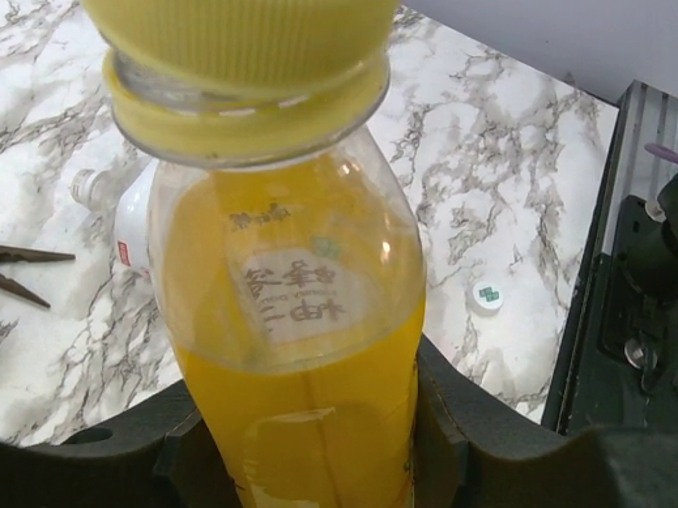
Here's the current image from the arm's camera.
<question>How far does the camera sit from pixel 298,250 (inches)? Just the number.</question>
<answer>2.9</answer>
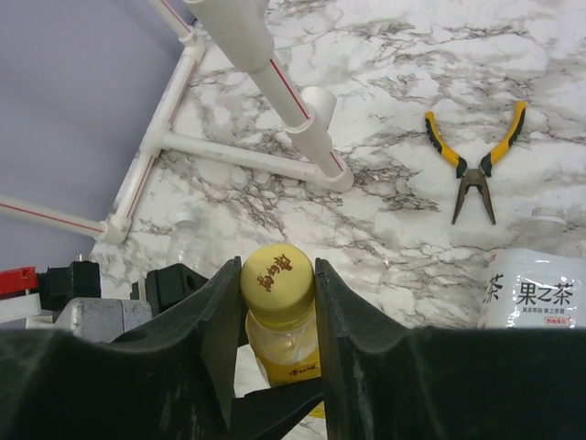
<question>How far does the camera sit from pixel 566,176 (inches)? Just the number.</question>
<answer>15.3</answer>
